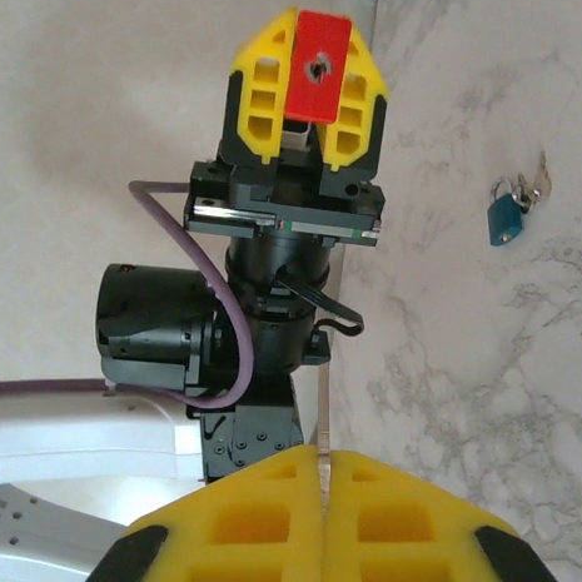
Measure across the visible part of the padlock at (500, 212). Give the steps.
True size ~ 2.2 cm
Edge pixels: (487, 212), (522, 212)
Apparent size = 522 - 487 = 35 px
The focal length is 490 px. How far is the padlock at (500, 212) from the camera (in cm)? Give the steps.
Depth = focal length * true size / apparent size = 490 * 2.2 / 35 = 30.8 cm
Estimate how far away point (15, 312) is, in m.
0.647
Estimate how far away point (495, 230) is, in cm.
30.2
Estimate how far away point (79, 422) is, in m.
0.288
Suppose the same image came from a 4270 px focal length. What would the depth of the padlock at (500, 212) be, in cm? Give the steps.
Depth = focal length * true size / apparent size = 4270 * 2.2 / 35 = 268.4 cm
